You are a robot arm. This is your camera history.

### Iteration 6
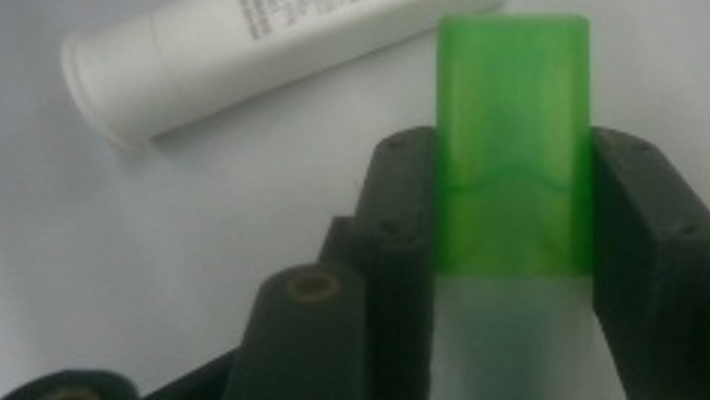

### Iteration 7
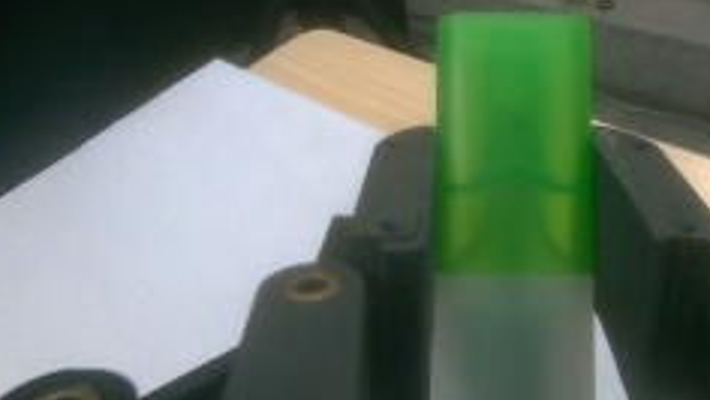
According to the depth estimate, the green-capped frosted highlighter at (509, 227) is 8 cm from the camera.
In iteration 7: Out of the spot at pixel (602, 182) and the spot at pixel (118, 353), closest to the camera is the spot at pixel (602, 182).
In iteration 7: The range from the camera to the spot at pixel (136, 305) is 37 cm.
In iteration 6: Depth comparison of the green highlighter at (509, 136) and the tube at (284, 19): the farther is the tube.
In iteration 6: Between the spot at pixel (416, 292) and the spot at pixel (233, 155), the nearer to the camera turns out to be the spot at pixel (416, 292).
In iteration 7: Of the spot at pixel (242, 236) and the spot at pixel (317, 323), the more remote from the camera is the spot at pixel (242, 236).
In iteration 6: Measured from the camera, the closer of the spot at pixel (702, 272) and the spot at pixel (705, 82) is the spot at pixel (702, 272).
